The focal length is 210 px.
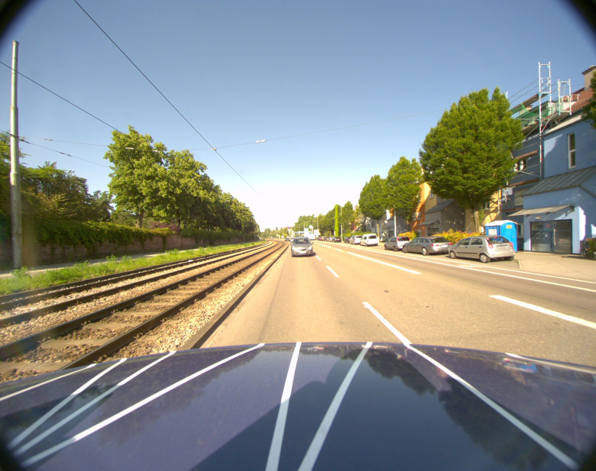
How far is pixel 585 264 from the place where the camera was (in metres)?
9.86

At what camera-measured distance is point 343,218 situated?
57.5 metres

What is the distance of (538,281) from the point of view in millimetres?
7397

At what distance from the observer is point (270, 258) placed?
16.7 m

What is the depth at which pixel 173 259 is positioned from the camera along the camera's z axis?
14769mm

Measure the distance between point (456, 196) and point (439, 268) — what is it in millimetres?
12523

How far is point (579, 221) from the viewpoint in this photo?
11699 millimetres

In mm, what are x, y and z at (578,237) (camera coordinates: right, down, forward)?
(15669, -16, 11726)

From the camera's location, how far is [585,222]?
11683 mm

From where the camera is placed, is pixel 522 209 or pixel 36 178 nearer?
pixel 522 209

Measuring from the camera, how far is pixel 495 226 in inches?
581

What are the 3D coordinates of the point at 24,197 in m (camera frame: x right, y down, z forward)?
(-14.51, -2.11, 11.06)

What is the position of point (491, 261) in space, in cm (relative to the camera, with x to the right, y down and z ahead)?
(1134, 142, 1236)

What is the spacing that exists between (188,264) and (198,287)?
712 cm

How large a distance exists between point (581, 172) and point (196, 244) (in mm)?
38674

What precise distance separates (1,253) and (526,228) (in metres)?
30.6

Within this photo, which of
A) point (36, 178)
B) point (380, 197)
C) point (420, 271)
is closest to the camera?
point (420, 271)

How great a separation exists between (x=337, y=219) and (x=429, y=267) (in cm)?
5814

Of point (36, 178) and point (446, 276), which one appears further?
point (36, 178)

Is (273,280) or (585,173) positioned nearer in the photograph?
(273,280)

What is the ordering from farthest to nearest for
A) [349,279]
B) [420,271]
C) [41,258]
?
[41,258]
[420,271]
[349,279]

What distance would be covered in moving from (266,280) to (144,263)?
27.0ft

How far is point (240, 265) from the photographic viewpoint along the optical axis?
13.7m
